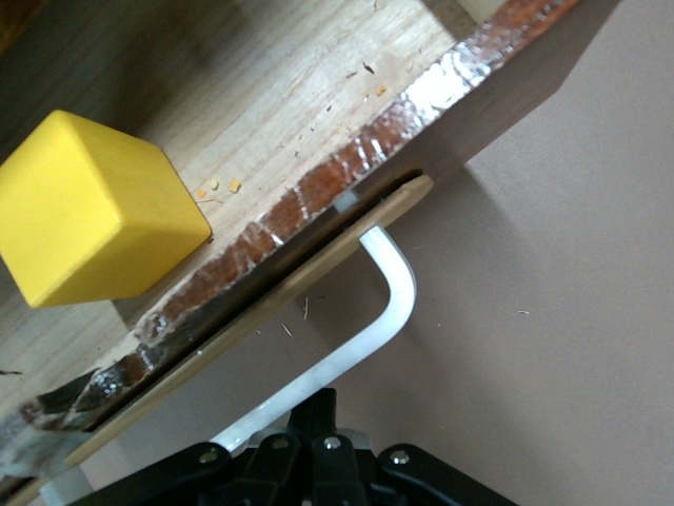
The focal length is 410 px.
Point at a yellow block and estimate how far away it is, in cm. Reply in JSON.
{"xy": [99, 215], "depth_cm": 12.8}
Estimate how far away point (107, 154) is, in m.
0.141
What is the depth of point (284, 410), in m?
0.123
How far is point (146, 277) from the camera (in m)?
0.170
